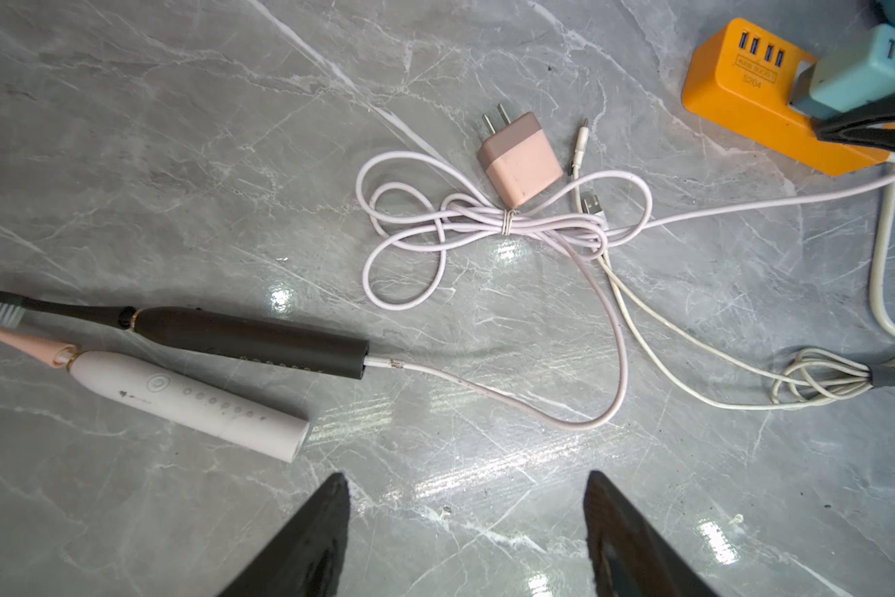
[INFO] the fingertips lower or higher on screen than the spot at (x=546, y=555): higher
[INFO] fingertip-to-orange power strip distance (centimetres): 31.6
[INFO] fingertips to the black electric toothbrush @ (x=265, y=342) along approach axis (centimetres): 11.3
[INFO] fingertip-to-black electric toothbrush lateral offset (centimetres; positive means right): -12.5
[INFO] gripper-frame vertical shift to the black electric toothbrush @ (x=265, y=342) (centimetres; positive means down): 2.9
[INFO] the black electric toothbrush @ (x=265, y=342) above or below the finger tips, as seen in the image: above
